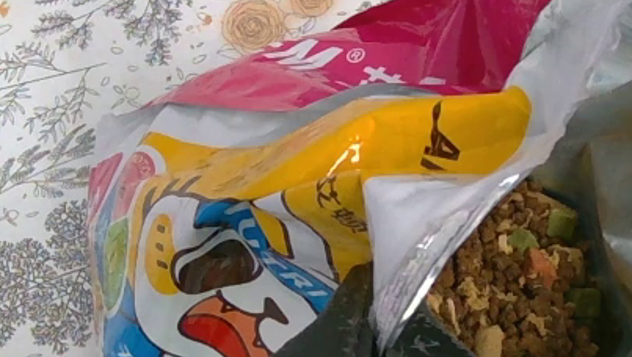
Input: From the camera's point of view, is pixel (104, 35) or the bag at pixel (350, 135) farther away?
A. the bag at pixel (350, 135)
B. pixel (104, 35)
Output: B.
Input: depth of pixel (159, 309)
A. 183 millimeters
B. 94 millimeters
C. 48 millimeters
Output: A.
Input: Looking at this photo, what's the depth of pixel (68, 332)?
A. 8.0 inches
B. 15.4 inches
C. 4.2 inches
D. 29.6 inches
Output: B.
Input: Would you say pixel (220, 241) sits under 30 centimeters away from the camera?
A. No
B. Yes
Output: B.
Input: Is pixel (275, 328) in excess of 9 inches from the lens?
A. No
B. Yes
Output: A.
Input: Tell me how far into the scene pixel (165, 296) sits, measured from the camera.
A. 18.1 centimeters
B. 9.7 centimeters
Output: A.
